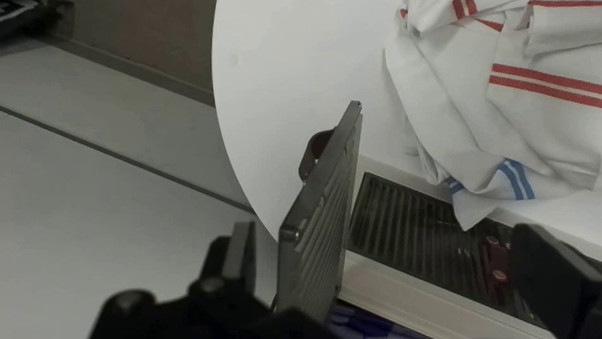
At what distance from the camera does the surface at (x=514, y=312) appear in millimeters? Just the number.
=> 504
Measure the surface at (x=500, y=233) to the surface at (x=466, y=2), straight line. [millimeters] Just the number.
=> 311
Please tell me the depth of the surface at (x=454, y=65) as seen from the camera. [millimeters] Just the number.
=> 599
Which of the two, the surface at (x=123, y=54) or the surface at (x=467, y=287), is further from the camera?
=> surface at (x=123, y=54)
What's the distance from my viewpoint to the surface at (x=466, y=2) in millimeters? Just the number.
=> 573
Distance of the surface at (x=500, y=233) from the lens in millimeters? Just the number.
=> 645
